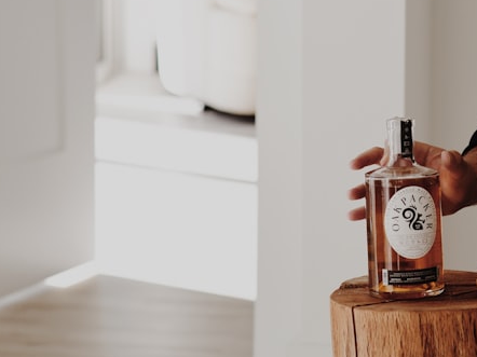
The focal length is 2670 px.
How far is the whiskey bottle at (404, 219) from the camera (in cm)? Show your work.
Edge pixels: (399, 117), (407, 297)
Real span ≈ 20.2 cm
Span in pixels = sqrt((407 - 399)^2 + (297 - 117)^2) = 180 px
Depth = focal length * real span / span in pixels = 2670 * 20.2 / 180 = 299.6 cm
